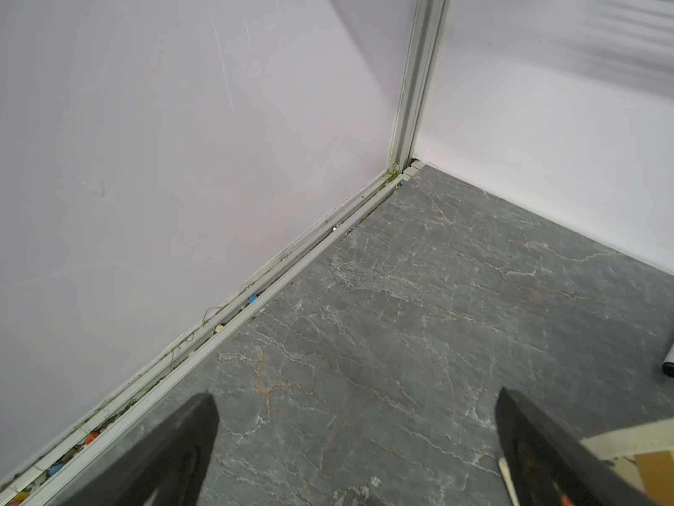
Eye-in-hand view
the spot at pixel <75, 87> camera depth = 6.5 in.
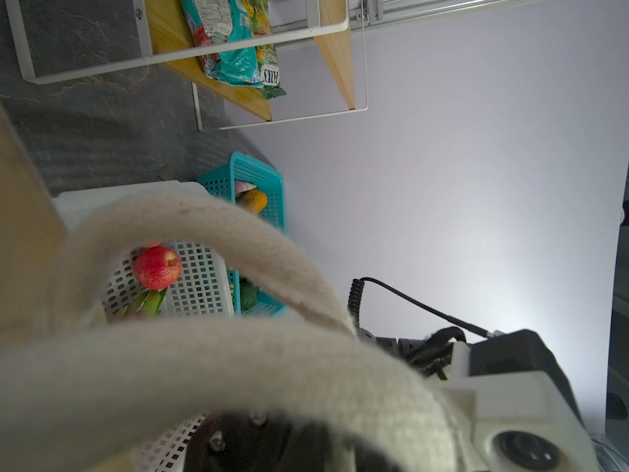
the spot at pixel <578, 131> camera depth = 21.8 in.
